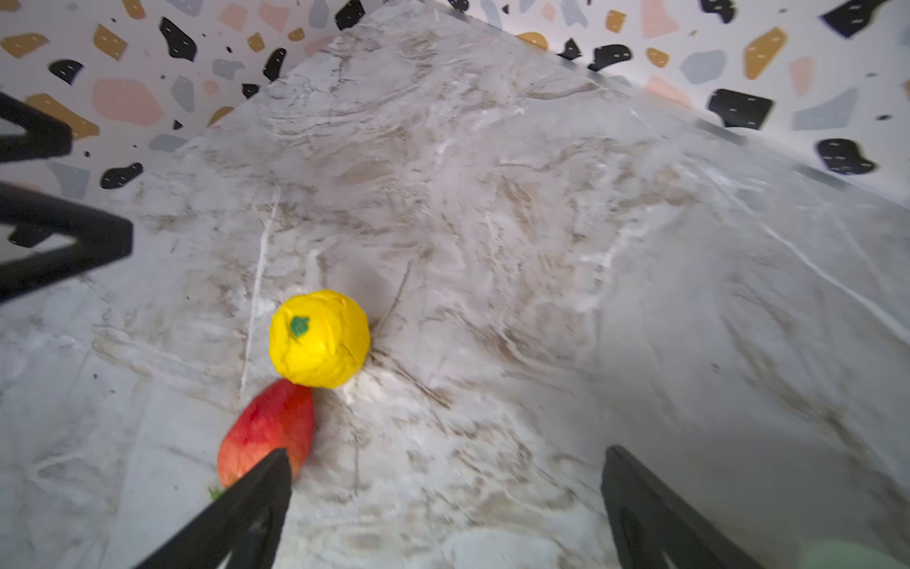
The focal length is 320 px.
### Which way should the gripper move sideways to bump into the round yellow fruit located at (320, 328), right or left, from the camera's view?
Left

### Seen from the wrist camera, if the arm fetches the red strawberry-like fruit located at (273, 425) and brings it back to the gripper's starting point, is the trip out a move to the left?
Yes

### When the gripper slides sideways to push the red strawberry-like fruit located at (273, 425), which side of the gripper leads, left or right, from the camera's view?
Left

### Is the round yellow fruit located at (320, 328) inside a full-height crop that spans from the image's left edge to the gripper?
Yes

